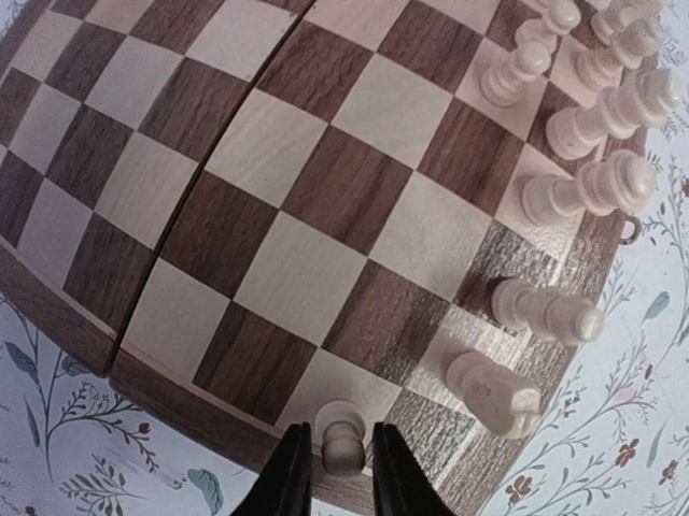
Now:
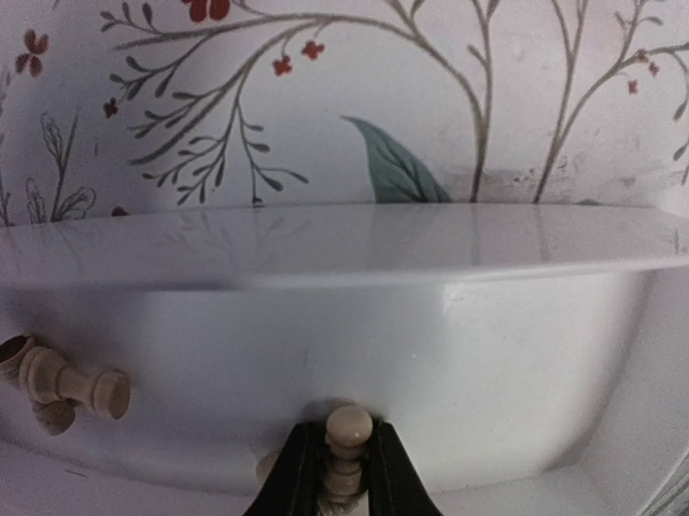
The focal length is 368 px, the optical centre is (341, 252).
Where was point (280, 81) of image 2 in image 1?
out of view
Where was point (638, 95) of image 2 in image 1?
out of view
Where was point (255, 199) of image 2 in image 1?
out of view
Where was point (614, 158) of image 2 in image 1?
out of view
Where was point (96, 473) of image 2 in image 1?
out of view
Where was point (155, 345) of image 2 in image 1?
out of view
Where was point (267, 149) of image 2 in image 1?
out of view
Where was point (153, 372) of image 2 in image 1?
out of view
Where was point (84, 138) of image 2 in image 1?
out of view
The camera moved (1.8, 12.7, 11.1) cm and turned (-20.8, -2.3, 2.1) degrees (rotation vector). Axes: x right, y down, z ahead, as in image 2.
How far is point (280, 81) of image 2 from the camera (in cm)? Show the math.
In image 1: out of view, so can't triangulate
Depth by eye ~ 6.5 cm
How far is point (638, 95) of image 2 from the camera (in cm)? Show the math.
In image 1: out of view, so can't triangulate
Depth by eye ~ 6.4 cm
